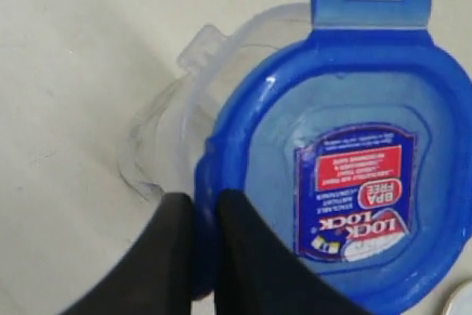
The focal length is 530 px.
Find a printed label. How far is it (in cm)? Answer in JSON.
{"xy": [354, 176], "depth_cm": 13.8}
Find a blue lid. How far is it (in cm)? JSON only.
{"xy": [356, 139], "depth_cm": 13.7}
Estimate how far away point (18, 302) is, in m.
0.29
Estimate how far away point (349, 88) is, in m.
0.13
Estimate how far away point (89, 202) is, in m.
0.30
